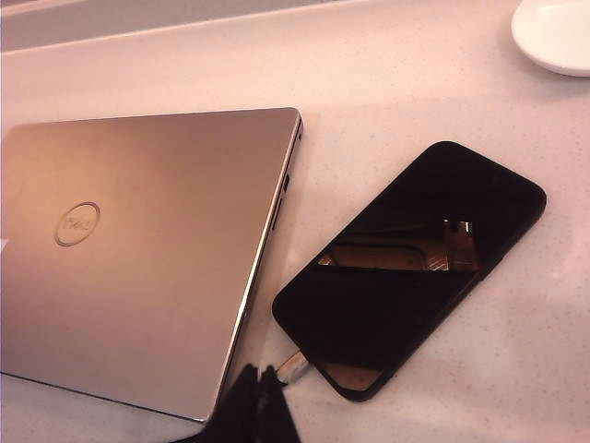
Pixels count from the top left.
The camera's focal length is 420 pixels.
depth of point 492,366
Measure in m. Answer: 0.214 metres
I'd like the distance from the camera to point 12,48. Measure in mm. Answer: 582 millimetres
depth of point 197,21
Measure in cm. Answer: 47.7 centimetres
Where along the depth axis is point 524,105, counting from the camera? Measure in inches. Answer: 11.4 inches
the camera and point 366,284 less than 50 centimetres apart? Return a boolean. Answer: true
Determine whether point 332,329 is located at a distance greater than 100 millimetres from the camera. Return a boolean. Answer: true
